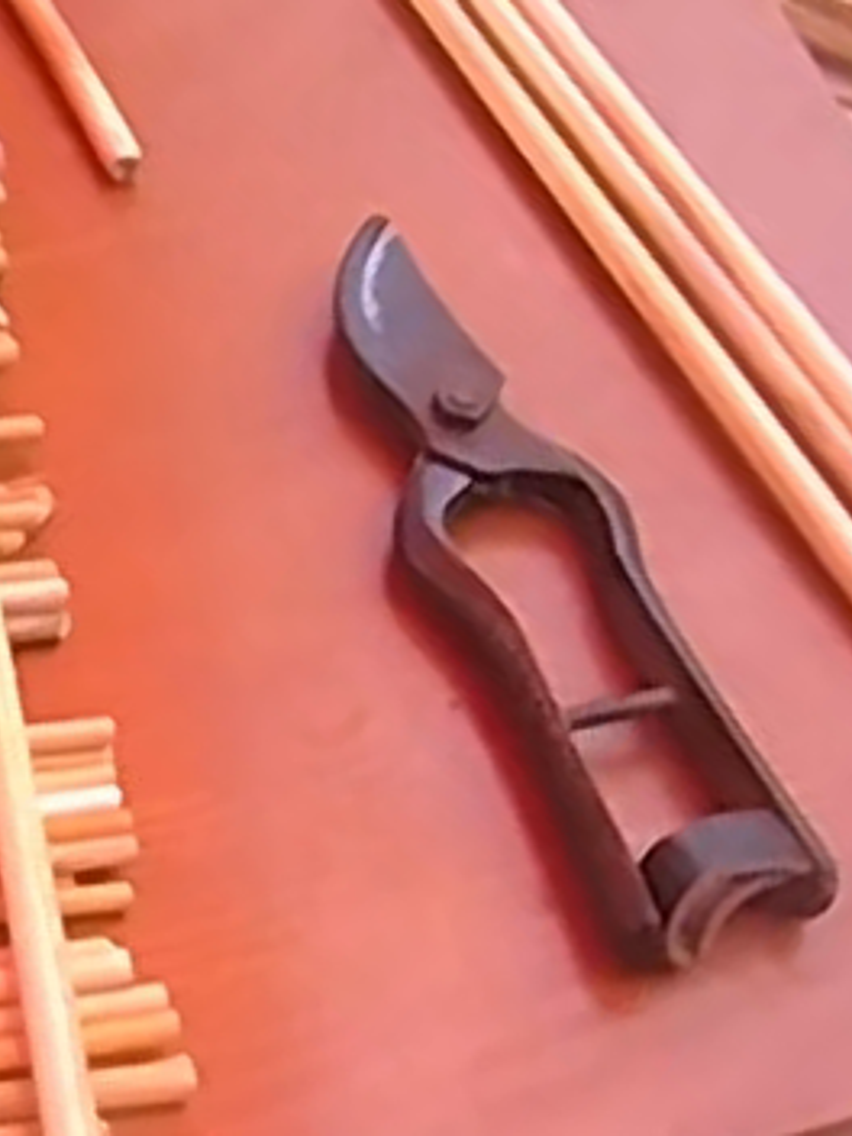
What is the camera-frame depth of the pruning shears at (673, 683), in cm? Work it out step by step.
Edges: (371, 216), (774, 912)
Real span across the line of sight: about 17.2 cm
Apparent span = sqrt((774 - 371)^2 + (912 - 216)^2) = 804 px
Focal length: about 1900 px
Distance from the camera = focal length * real span / apparent span = 1900 * 17.2 / 804 = 40.6 cm
